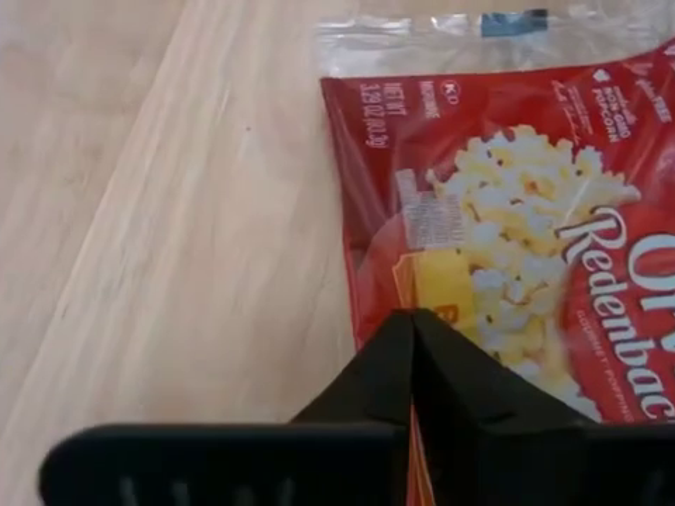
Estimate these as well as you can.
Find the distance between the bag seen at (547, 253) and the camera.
10.7 centimetres.
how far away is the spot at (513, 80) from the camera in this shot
11.9 centimetres.
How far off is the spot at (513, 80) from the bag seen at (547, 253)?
4.8 centimetres.
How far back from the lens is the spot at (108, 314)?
10.7 centimetres.
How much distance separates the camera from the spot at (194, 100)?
11.9 centimetres.
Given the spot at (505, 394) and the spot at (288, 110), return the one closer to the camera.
The spot at (505, 394).
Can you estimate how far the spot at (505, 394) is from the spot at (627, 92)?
9.7 centimetres.
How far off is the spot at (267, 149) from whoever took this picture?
11.8 centimetres.
